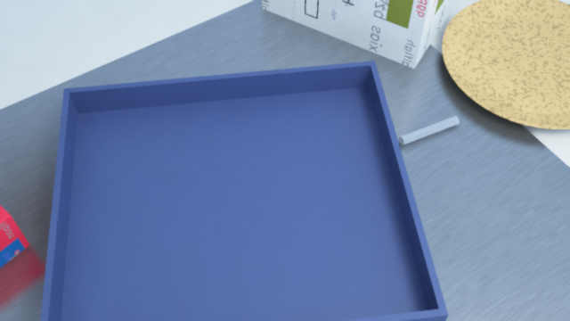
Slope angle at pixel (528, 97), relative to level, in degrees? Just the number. 0
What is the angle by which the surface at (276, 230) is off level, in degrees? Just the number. 0
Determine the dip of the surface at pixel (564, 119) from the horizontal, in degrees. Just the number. 22
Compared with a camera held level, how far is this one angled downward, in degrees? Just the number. 54
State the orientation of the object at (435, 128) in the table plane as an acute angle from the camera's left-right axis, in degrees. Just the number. 25
